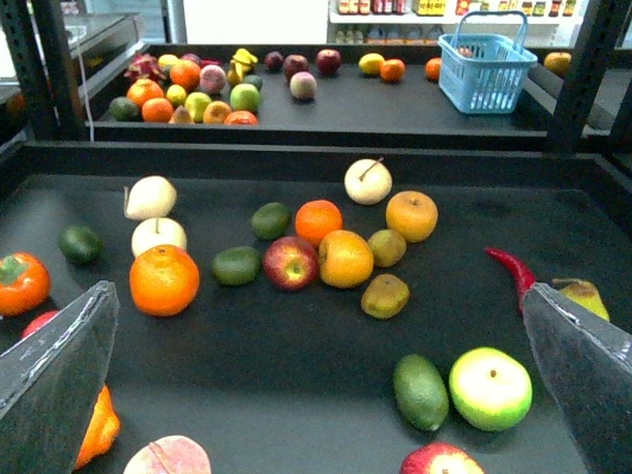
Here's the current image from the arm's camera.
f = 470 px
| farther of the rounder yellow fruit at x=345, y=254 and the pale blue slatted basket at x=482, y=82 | the pale blue slatted basket |
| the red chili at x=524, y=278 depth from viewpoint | 70.0 centimeters |
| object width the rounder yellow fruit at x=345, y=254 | 8.1 centimeters |
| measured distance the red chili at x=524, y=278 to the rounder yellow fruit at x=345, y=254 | 27.3 centimeters |
